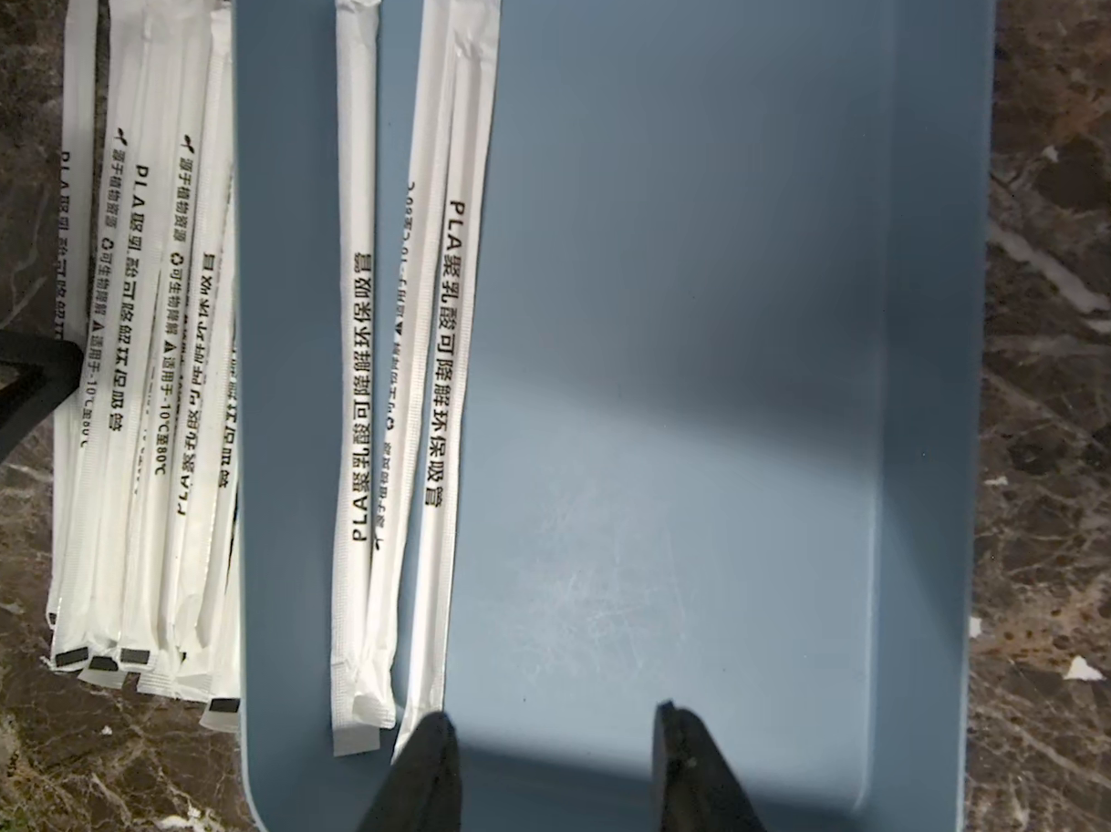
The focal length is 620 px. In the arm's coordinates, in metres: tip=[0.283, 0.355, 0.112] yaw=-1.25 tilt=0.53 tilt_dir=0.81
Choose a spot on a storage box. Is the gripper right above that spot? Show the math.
Storage box: at (726, 297)
Where the gripper would land: (635, 566)
Offset right in the image ≈ 0.026 m
Offset up in the image ≈ 0.075 m
Image right, in the arm's axes = (cos(yaw), sin(yaw)) = (cos(-1.25), sin(-1.25)) = (0.315, -0.949)
Image up, in the arm's axes = (-sin(yaw), cos(yaw)) = (0.949, 0.315)
Move = offset right × image right + offset up × image up = 0.026 × (0.315, -0.949) + 0.075 × (0.949, 0.315) = (0.079, -0.001) m
New position = tip + move = (0.283, 0.355) + (0.079, -0.001) = (0.362, 0.354) m
Distance to move = √(0.079² + (-0.001)²) = 0.079 m
Lined up (within 0.02 m)? 0.079 ≥ 0.02, so no
